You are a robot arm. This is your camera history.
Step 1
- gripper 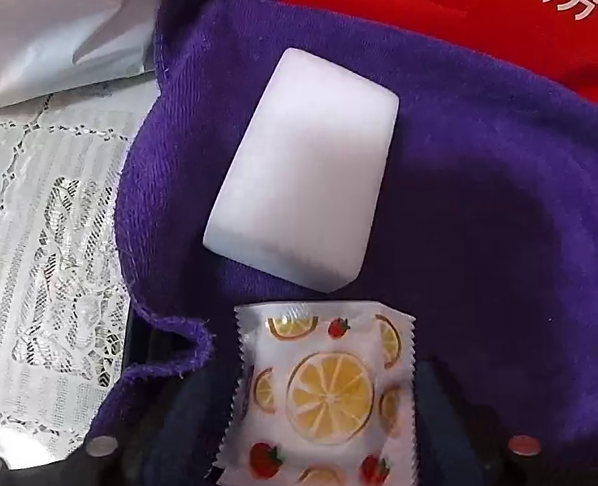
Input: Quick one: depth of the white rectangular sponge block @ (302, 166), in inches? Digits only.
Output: 5.1
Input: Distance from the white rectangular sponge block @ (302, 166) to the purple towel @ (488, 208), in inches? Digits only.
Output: 4.0
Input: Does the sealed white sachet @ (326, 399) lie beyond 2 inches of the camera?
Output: Yes.
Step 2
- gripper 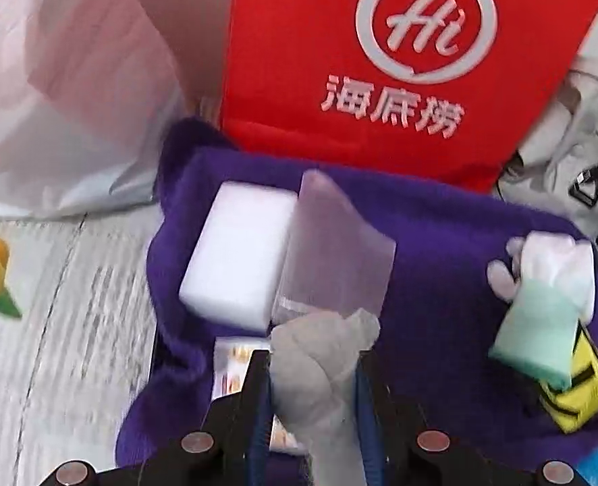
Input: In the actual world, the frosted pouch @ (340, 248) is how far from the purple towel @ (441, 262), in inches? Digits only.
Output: 3.7
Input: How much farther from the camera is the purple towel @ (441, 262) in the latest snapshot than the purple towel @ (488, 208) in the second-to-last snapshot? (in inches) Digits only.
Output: 4.8
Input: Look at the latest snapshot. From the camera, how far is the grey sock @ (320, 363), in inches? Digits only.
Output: 4.3
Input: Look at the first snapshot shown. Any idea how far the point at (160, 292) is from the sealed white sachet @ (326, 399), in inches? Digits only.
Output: 2.5
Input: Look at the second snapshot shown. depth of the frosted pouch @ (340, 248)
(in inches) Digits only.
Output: 10.2
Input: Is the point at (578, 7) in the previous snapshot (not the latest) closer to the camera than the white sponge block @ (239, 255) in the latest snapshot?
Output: Yes.
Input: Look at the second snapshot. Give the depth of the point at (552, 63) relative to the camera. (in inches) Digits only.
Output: 8.7
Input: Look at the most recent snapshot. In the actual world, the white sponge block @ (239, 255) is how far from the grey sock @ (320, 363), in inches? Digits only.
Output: 5.2
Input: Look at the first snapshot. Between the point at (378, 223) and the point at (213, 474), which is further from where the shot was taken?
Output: point at (378, 223)
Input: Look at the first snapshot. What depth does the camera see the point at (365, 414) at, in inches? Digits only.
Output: 5.1
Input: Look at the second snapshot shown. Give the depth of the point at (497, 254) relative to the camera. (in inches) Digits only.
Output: 12.5
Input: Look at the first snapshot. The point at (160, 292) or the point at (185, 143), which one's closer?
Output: point at (160, 292)
